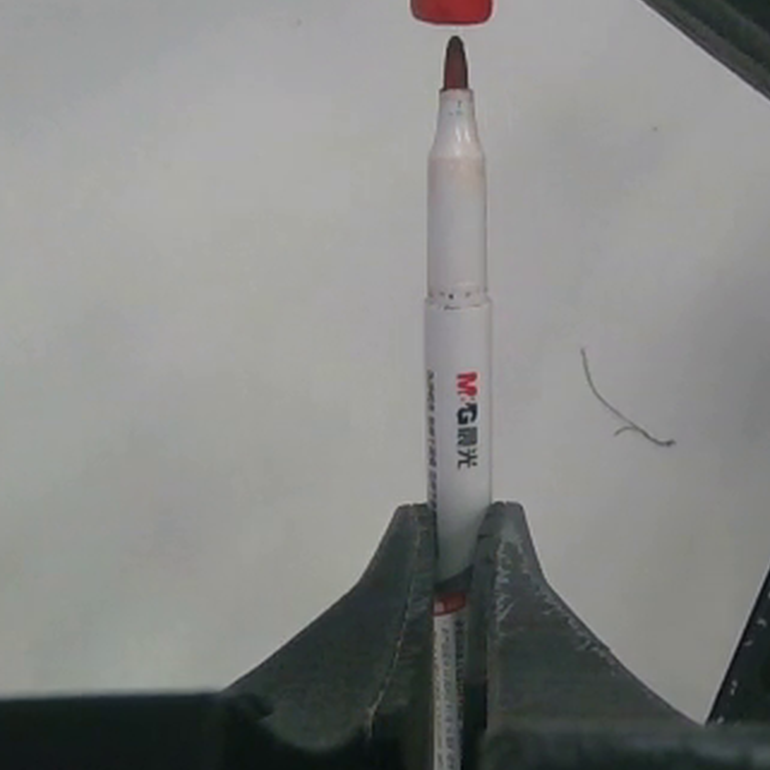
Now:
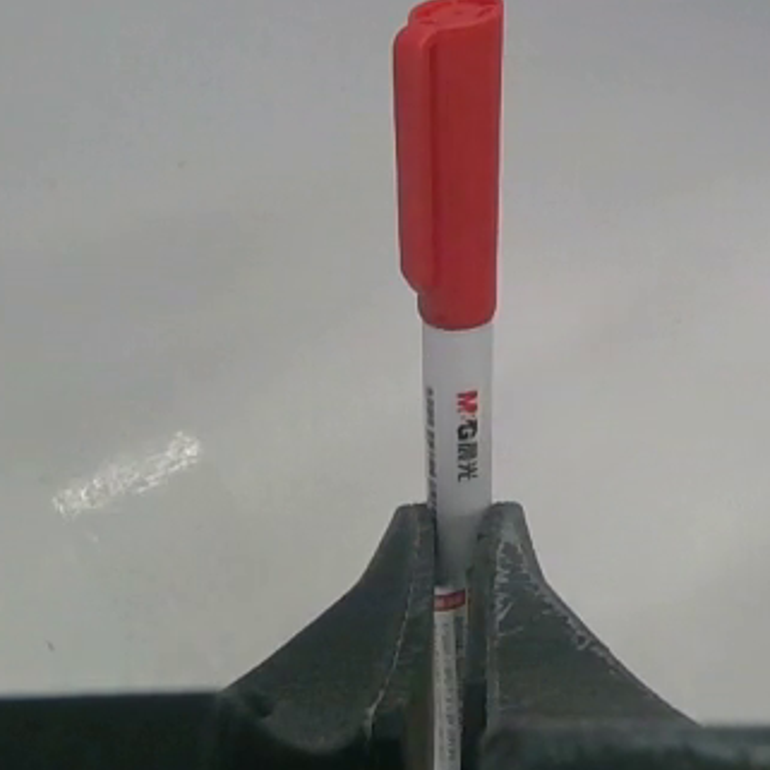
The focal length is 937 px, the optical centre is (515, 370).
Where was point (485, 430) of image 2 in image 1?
moved
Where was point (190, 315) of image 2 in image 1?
out of view
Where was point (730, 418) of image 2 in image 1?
[368, 129]
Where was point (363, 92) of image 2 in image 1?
out of view
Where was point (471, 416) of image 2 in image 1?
moved
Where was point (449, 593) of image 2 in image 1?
moved
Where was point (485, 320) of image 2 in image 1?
moved
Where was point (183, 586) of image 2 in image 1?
out of view
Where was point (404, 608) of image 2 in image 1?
on the gripper
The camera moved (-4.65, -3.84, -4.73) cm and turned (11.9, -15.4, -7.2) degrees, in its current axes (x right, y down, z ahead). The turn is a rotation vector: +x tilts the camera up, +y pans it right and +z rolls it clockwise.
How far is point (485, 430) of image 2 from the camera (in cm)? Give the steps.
Same point in image 1: it moved, so can't triangulate
Depth ≈ 13.5 cm
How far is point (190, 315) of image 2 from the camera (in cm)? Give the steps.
Same point in image 1: out of view, so can't triangulate
Depth ≈ 32.2 cm
